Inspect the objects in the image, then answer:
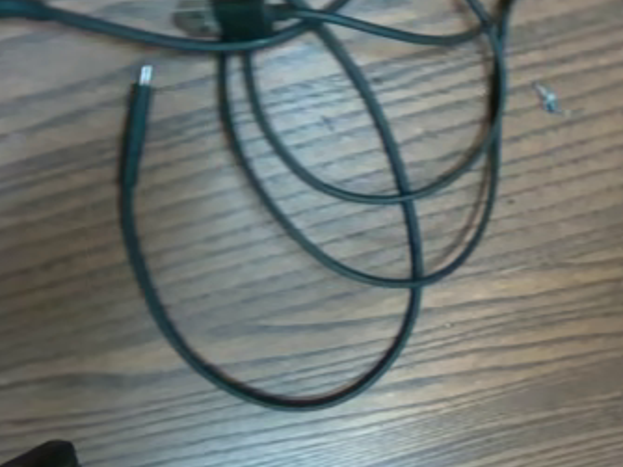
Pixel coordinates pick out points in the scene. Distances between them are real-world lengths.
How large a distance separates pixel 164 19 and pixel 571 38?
6.35 inches

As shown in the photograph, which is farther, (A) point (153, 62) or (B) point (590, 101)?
(B) point (590, 101)

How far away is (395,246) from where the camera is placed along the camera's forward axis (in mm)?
245

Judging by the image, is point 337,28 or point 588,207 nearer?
point 337,28

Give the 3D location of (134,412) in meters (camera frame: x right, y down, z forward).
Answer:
(-0.066, 0.068, 0.235)

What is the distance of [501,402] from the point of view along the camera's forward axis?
26.3cm

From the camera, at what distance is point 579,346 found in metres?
0.266

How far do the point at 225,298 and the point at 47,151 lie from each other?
0.079 meters

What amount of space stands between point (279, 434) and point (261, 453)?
11mm

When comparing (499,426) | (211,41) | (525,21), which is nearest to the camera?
(211,41)

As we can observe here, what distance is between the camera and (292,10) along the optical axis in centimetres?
22.3

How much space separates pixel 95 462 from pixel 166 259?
82mm

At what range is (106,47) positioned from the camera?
21.8 cm

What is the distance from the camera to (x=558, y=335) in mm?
264

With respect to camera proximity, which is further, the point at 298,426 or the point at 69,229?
the point at 298,426

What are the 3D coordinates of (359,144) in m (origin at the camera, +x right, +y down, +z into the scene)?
(0.019, -0.034, 0.237)

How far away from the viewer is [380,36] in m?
0.232

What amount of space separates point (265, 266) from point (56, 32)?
10.6cm

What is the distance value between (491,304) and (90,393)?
0.164 metres

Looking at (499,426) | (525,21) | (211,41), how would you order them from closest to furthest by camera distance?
(211,41) → (525,21) → (499,426)

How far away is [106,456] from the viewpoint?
0.235 metres

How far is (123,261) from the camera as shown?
0.746 feet

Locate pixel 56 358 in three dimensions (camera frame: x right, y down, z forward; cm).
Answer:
(-9.1, 4.5, 22.8)
